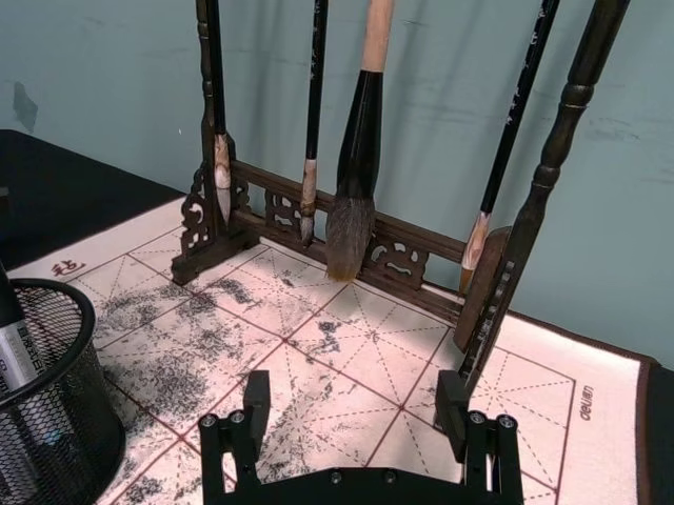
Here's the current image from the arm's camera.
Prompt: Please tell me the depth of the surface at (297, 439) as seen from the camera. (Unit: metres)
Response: ~0.251m

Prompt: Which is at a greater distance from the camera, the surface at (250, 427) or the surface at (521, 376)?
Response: the surface at (521, 376)

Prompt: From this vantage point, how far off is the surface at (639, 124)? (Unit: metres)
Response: ~0.280m

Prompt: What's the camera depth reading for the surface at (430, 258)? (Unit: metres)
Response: ~0.396m

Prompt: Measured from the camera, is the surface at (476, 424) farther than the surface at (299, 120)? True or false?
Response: false

